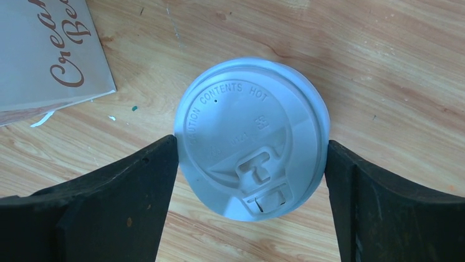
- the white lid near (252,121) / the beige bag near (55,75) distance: 0.153 metres
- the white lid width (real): 0.075 metres
